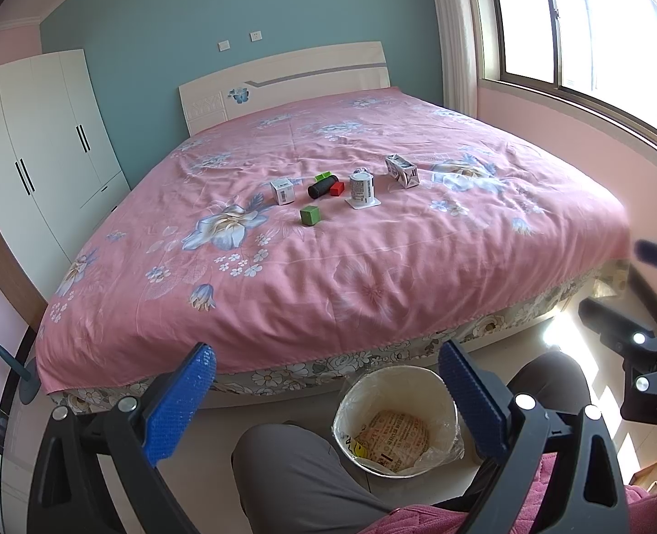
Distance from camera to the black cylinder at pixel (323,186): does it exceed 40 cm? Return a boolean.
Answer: True
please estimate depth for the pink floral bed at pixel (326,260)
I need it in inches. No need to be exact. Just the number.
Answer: 19
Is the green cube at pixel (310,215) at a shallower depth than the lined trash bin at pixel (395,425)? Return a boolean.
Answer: True
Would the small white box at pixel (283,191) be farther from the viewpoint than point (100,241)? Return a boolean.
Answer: False
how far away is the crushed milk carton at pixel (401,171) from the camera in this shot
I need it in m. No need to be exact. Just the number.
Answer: 0.60
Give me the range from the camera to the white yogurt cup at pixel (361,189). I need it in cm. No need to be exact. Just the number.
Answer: 56
